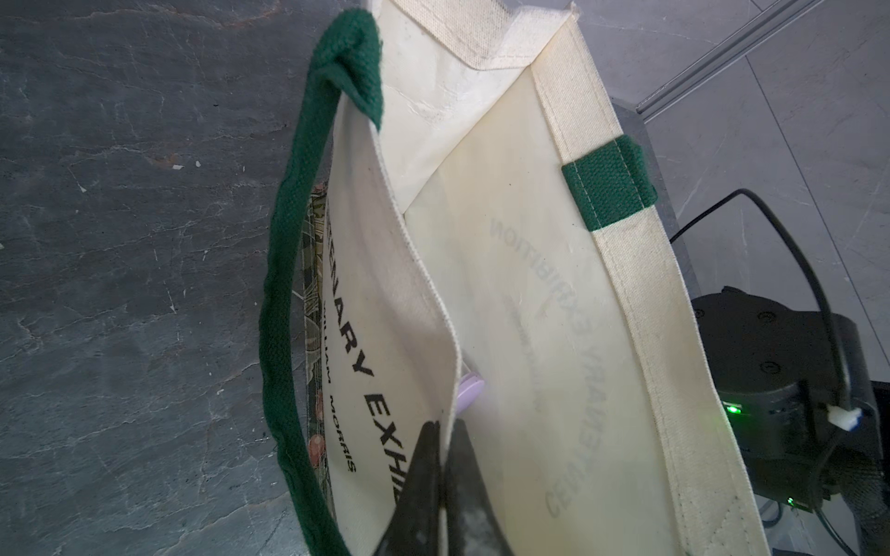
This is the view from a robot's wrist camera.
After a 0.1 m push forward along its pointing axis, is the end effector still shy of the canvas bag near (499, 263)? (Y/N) Y
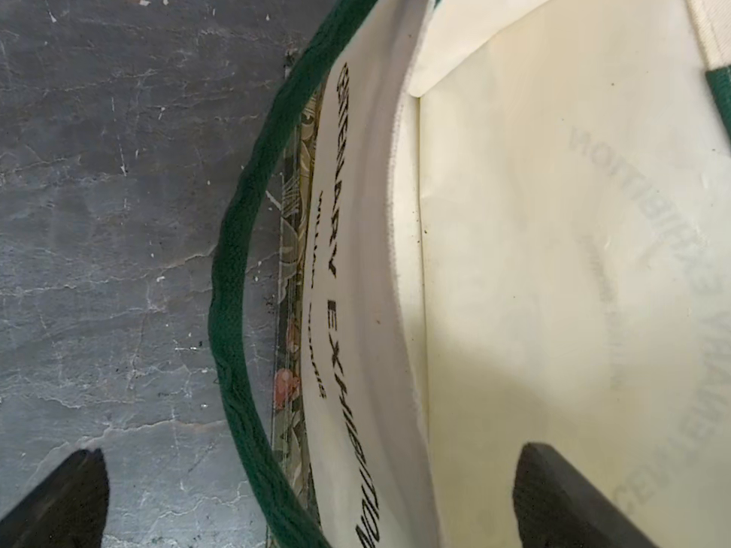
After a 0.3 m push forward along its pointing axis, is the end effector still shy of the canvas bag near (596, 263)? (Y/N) N
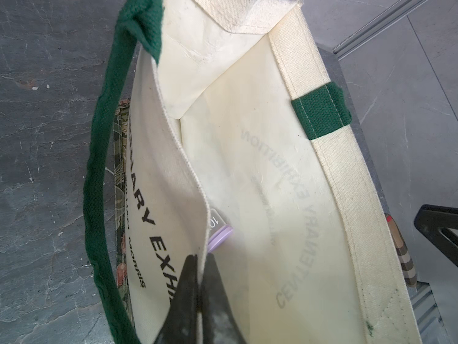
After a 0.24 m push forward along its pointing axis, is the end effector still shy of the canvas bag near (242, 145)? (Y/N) N
